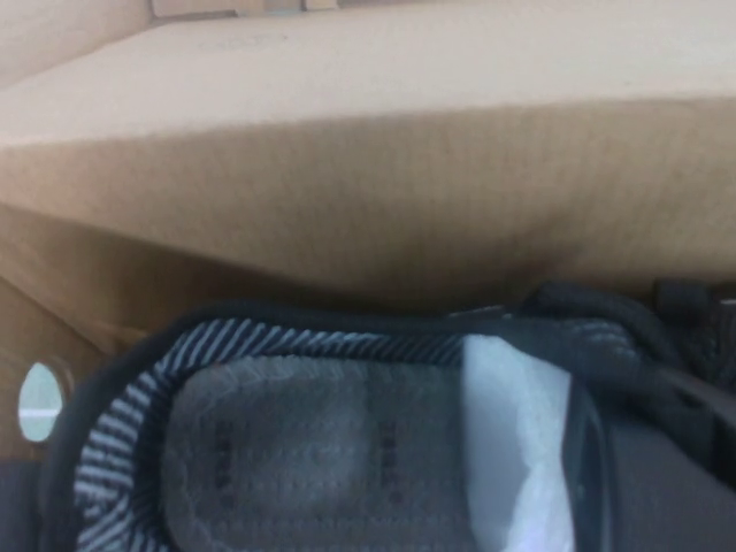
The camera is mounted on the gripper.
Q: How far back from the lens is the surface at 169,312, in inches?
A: ~9 in.
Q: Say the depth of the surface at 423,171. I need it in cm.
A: ~16 cm.
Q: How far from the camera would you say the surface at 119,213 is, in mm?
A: ~180 mm.
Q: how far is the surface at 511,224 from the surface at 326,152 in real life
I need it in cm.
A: ~5 cm.
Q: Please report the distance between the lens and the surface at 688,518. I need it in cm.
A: ~7 cm.
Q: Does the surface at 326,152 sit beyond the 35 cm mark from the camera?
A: No.
